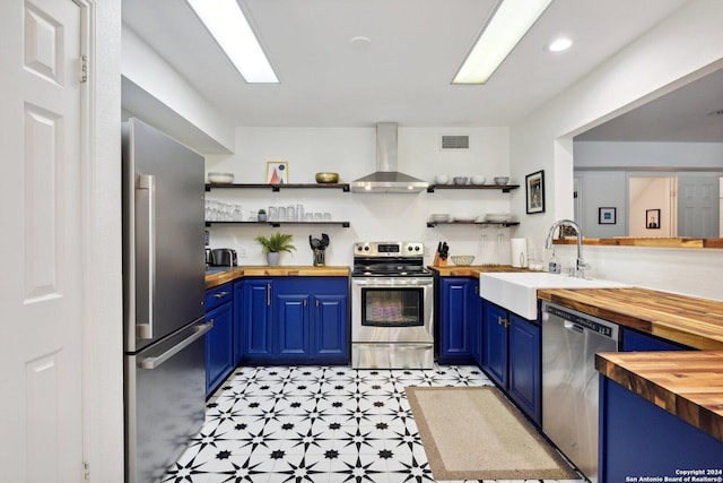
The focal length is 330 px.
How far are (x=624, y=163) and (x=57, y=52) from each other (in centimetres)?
539

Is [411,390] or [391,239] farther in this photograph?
[391,239]

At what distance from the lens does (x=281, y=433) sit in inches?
81.1

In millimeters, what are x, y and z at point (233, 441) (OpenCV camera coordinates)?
(-773, 1206, 1977)

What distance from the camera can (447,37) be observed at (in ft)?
6.66

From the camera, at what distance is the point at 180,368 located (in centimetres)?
178

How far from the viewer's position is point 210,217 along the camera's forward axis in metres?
3.52

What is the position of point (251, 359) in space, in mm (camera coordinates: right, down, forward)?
(-1052, 1123, 3131)

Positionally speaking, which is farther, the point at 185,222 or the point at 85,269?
the point at 185,222

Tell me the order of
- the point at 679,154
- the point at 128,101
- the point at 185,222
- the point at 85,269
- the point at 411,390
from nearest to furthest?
the point at 85,269, the point at 185,222, the point at 128,101, the point at 411,390, the point at 679,154

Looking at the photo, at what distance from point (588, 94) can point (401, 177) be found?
5.49ft

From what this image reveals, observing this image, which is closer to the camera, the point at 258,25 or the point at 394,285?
the point at 258,25

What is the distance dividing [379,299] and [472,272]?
912 mm

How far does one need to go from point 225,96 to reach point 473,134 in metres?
2.64

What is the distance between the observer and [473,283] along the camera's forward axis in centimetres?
306

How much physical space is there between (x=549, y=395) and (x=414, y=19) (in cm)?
228

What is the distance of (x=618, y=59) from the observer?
7.10 ft

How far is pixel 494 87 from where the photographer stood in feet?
8.89

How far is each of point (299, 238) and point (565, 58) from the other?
285 cm

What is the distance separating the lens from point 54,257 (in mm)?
1129

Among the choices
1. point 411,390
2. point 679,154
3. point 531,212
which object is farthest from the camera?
point 679,154

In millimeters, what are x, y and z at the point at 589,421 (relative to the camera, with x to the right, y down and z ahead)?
(1075, 848, 1547)

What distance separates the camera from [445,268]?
129 inches
